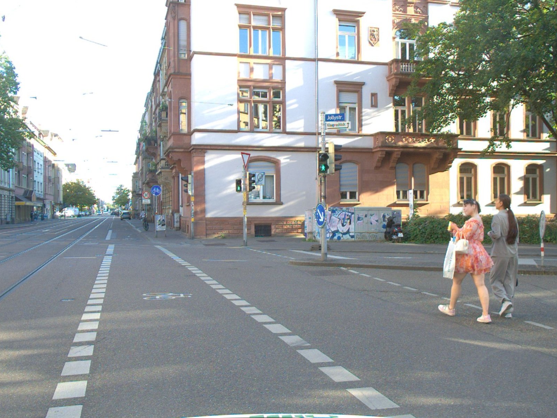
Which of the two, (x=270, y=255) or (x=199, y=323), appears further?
(x=270, y=255)

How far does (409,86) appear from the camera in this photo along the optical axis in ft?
111

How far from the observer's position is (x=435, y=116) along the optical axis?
88.9 feet

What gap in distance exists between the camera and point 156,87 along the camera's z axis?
207 ft

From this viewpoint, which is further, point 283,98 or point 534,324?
point 283,98

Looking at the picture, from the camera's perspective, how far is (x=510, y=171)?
118 feet

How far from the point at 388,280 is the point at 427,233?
14.8 m

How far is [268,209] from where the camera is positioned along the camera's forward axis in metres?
31.6

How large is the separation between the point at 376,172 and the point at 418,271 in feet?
65.0

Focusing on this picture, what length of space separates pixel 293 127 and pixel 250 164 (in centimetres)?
320

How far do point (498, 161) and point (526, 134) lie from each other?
202 inches

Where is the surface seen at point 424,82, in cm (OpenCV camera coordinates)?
(877, -726, 3397)

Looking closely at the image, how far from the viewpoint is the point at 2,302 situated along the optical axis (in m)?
9.71

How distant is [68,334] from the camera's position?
6.89 m

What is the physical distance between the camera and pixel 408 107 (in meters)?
34.1

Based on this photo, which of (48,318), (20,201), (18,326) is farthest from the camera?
(20,201)

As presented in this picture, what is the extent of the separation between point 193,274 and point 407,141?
22468 mm

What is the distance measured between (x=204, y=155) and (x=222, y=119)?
2.16 meters

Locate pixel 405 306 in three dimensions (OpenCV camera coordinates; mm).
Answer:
(2030, 1480, 9056)

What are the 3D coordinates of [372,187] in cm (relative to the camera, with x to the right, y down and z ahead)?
(553, -121, 3316)

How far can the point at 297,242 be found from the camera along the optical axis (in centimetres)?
2718

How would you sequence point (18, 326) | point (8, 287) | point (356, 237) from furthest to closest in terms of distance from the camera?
point (356, 237) > point (8, 287) > point (18, 326)
